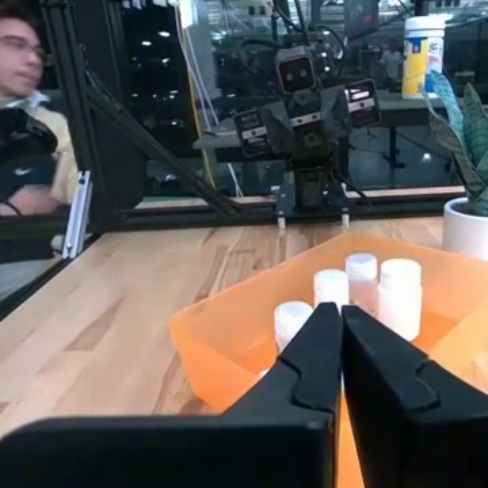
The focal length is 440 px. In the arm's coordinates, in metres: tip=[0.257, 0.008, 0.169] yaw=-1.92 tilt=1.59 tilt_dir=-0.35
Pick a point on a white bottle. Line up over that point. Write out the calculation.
White bottle: at (399, 290)
Where the gripper would land: below the image
Gap right in the image: about 0.064 m
Gap up in the image: about 0.255 m
Image right, in the arm's axes = (cos(yaw), sin(yaw)) = (cos(-1.92), sin(-1.92)) = (-0.342, -0.940)
Image up, in the arm's axes = (-sin(yaw), cos(yaw)) = (0.940, -0.342)
Move = gap right * image right + gap up * image up = 0.064 * (-0.342, -0.940) + 0.255 * (0.940, -0.342) = (0.218, -0.147) m
New position = tip + move = (0.257, 0.008) + (0.218, -0.147) = (0.475, -0.139) m
Distance to move = sqrt(0.218^2 + (-0.147)^2) = 0.263 m
Lined up already (within 0.02 m)? 0.263 >= 0.02, so no
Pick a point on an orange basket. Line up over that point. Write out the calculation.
Orange basket: at (221, 330)
Where the gripper would land: below the image
Gap right in the image: about -0.092 m
Gap up in the image: about 0.239 m
Image right, in the arm's axes = (cos(yaw), sin(yaw)) = (cos(-1.92), sin(-1.92)) = (-0.342, -0.940)
Image up, in the arm's axes = (-sin(yaw), cos(yaw)) = (0.940, -0.342)
Move = gap right * image right + gap up * image up = -0.092 * (-0.342, -0.940) + 0.239 * (0.940, -0.342) = (0.256, 0.005) m
New position = tip + move = (0.257, 0.008) + (0.256, 0.005) = (0.513, 0.013) m
Distance to move = sqrt(0.256^2 + 0.005^2) = 0.256 m
Lined up already (within 0.02 m)? 0.256 >= 0.02, so no
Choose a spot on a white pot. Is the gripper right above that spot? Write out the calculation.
White pot: at (487, 237)
Where the gripper would land: below the image
Gap right in the image: about 0.193 m
Gap up in the image: about 0.387 m
Image right, in the arm's axes = (cos(yaw), sin(yaw)) = (cos(-1.92), sin(-1.92)) = (-0.342, -0.940)
Image up, in the arm's axes = (-sin(yaw), cos(yaw)) = (0.940, -0.342)
Move = gap right * image right + gap up * image up = 0.193 * (-0.342, -0.940) + 0.387 * (0.940, -0.342) = (0.298, -0.314) m
New position = tip + move = (0.257, 0.008) + (0.298, -0.314) = (0.555, -0.306) m
Distance to move = sqrt(0.298^2 + (-0.314)^2) = 0.433 m
Lined up (within 0.02 m)? 0.433 >= 0.02, so no
